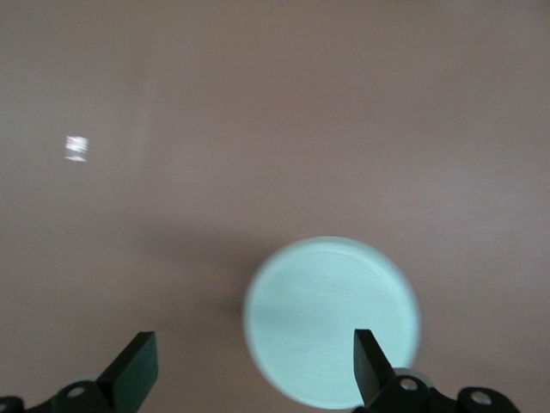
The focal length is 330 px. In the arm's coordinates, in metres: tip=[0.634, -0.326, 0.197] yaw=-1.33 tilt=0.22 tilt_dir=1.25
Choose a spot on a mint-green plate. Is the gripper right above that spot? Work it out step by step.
Mint-green plate: at (325, 287)
Spot straight below the gripper: (302, 275)
Gap right in the image ≈ 0.024 m
Gap up in the image ≈ -0.012 m
Image right, in the arm's axes = (cos(yaw), sin(yaw)) = (cos(-1.33), sin(-1.33)) = (0.238, -0.971)
Image up, in the arm's axes = (-sin(yaw), cos(yaw)) = (0.971, 0.238)
Move = gap right · image right + gap up · image up = 0.024 · (0.238, -0.971) + (-0.012) · (0.971, 0.238) = (-0.006, -0.026) m
New position = tip + move = (0.634, -0.326) + (-0.006, -0.026) = (0.628, -0.352) m
Distance to move = √((-0.006)² + (-0.026)²) = 0.027 m
Lined up (within 0.02 m)? 0.027 ≥ 0.02, so no
